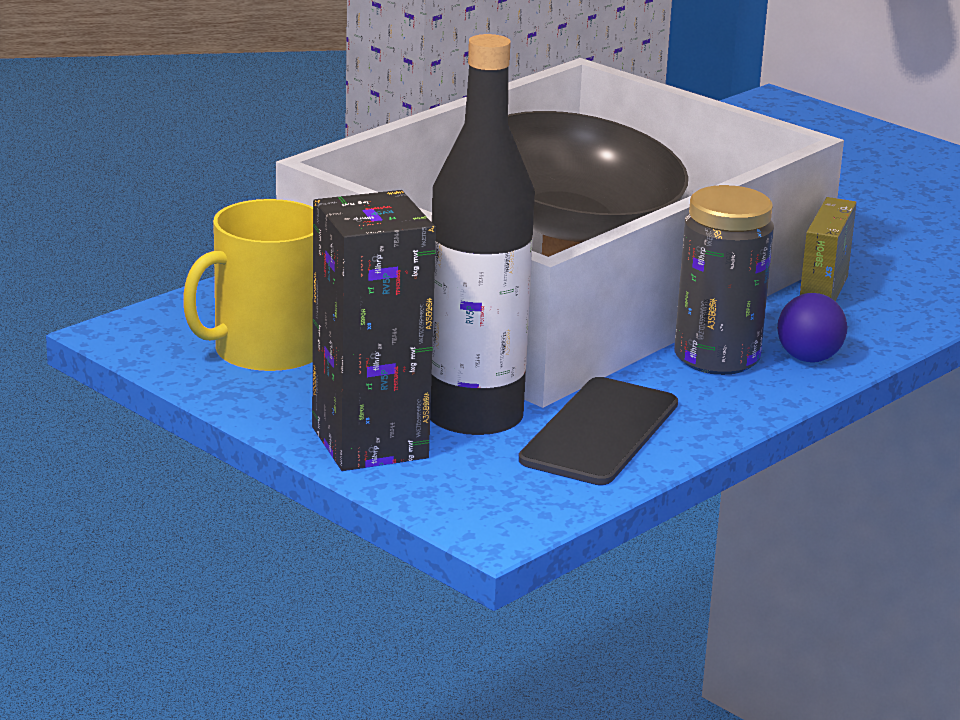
closest to cam between the bottle and the box at column 828, row 248? -> the bottle
Confirm or deny: the bottle is wider than 0.11 m. -> nope
How far does the camera sit from the phone? Roughly is fine. -> 1.7 m
